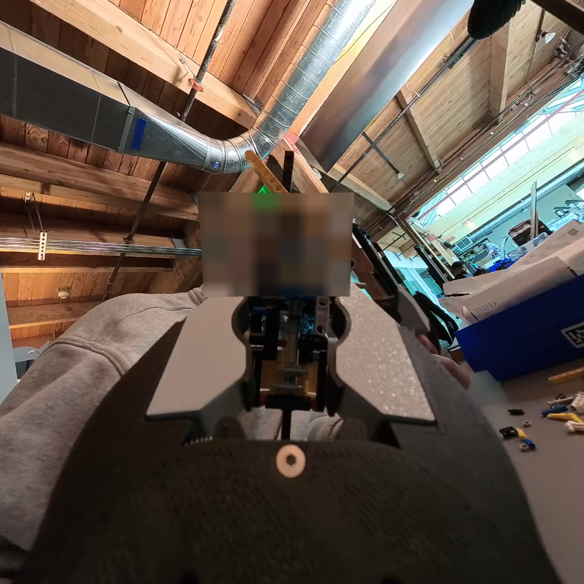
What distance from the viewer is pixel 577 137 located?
4.377 meters

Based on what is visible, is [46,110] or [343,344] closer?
[343,344]

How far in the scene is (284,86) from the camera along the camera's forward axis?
1.847 meters

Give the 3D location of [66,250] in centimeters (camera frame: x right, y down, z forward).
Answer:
(-212.7, -39.4, 231.1)

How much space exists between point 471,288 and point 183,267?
361.2 cm

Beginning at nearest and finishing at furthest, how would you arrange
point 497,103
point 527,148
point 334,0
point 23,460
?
1. point 23,460
2. point 334,0
3. point 497,103
4. point 527,148

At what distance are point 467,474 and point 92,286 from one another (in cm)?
465.1

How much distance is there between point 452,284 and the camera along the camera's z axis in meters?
0.516

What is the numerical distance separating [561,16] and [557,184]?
513.4 cm

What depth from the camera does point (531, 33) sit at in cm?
359.2

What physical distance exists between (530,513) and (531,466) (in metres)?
0.281

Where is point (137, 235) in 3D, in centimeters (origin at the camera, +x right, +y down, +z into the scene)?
(-196.8, -71.7, 312.9)

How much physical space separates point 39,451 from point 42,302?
463.1cm

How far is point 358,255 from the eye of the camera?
6.550ft

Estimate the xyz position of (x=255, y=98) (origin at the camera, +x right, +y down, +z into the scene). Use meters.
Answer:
(-0.376, -1.972, 2.492)

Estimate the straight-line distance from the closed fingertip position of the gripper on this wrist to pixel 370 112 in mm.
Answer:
2605

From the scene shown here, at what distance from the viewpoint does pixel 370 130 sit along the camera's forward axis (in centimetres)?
362.8

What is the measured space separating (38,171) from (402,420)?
2928 millimetres

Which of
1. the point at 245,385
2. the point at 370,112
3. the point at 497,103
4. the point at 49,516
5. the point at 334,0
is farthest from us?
the point at 497,103

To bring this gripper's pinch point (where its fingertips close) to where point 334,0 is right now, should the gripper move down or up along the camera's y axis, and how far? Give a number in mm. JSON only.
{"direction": "up", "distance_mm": 1857}

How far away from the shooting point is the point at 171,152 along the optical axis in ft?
5.732

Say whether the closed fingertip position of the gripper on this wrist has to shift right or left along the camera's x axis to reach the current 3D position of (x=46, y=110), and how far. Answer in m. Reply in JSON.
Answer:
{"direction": "left", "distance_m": 1.273}

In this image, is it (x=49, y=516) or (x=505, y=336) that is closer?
(x=49, y=516)

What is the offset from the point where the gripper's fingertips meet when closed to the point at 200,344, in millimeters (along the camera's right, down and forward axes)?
(-31, 32, -70)

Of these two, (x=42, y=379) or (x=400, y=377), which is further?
(x=42, y=379)

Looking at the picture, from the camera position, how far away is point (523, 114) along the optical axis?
15.013ft

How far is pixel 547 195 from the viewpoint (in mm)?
4476
